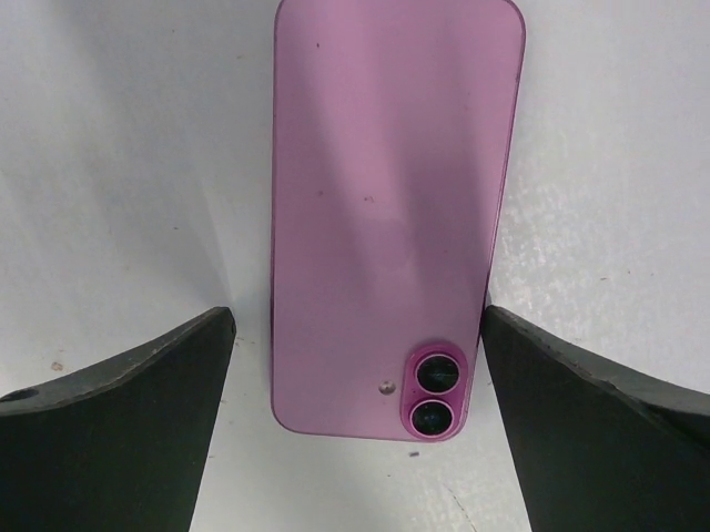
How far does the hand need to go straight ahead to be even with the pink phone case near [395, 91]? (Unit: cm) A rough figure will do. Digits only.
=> 5
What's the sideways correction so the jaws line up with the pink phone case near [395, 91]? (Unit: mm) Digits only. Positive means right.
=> 13
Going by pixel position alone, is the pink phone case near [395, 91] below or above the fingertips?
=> above
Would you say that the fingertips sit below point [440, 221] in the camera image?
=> yes
